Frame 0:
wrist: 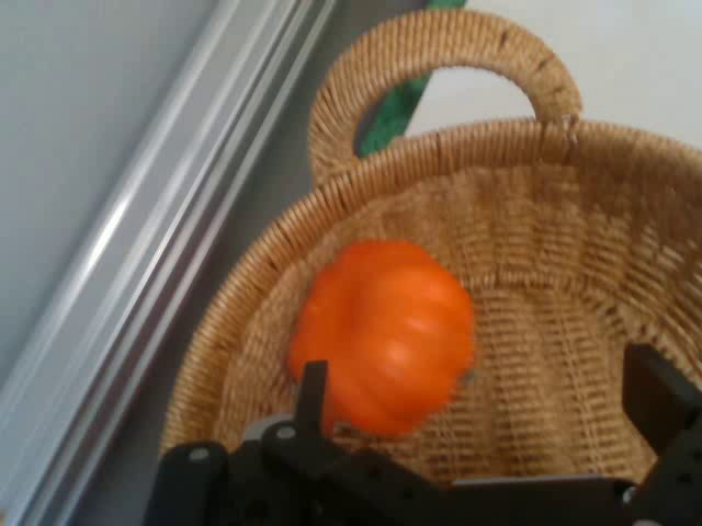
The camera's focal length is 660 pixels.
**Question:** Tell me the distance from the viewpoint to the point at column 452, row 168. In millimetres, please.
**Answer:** 303 mm

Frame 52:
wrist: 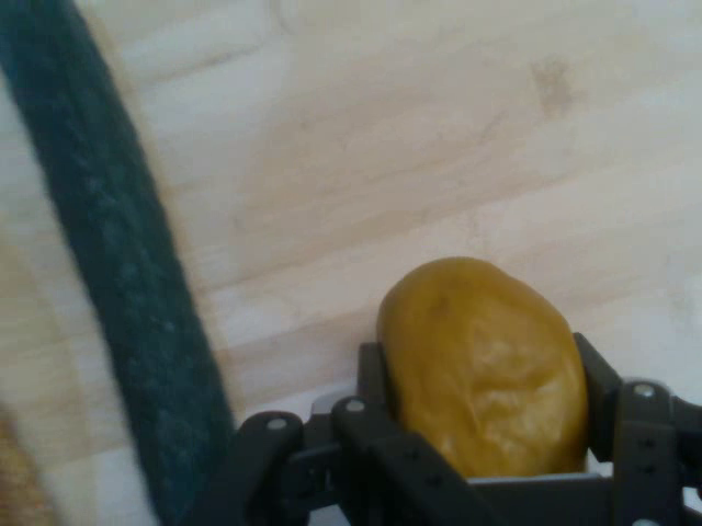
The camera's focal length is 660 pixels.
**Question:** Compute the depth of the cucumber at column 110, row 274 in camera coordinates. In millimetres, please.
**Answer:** 241 mm

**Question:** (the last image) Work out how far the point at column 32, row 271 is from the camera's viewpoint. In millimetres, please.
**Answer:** 264 mm

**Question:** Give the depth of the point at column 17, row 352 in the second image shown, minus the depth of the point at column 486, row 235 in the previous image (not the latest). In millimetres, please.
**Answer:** -60 mm

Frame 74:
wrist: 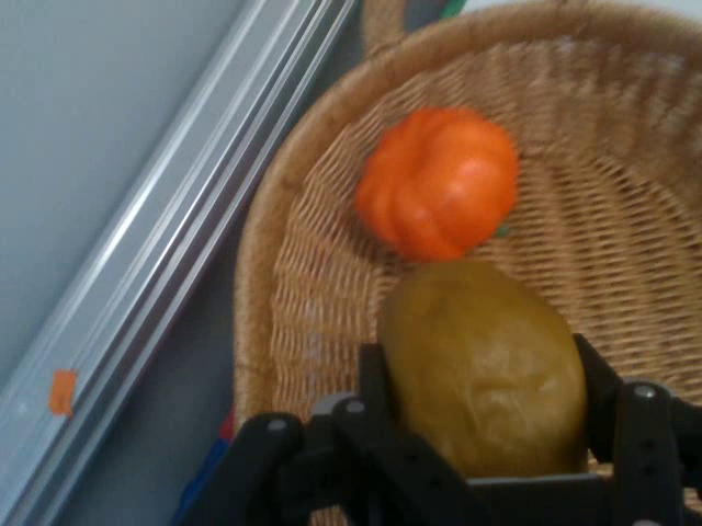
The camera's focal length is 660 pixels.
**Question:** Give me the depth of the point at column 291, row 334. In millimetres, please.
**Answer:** 329 mm

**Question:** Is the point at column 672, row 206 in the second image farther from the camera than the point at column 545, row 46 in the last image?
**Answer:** no

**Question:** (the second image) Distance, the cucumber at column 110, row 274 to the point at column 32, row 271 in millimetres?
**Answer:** 46 mm

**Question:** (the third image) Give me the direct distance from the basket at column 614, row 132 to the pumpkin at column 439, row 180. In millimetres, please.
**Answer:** 107 mm

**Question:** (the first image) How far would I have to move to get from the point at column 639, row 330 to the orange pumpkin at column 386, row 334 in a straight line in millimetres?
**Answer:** 117 mm

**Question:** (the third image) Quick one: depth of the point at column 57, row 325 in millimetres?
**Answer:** 334 mm

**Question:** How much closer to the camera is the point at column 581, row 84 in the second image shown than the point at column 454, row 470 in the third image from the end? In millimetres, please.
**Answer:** 45 mm

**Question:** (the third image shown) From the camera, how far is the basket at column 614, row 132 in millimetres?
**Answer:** 346 mm

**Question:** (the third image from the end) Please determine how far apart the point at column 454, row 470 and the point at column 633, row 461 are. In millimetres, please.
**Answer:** 74 mm

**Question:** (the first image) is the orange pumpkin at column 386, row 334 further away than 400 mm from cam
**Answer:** no

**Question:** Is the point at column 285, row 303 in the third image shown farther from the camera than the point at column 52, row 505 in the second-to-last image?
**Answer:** yes

